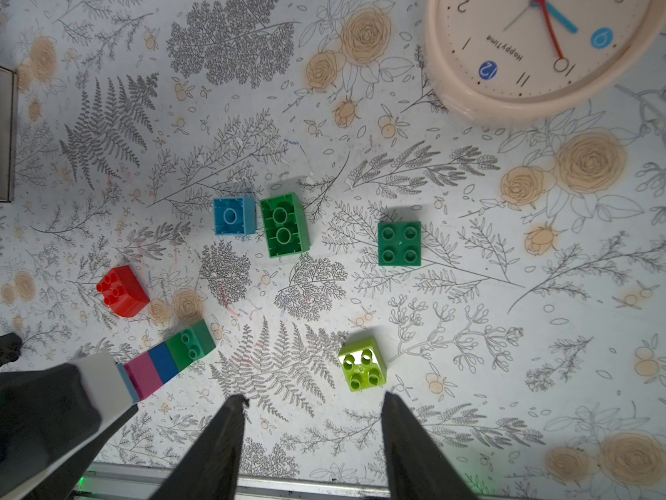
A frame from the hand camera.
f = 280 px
**How much left-right adjustment before the fingers are lined up with the lime brick at [362, 363] (inches)? Digits only. Positive means right.**
+1.5

**Project the fingertip-to-lime brick at [362, 363] vector onto the approach axis: how long is it (inches)? Digits only.**
4.1

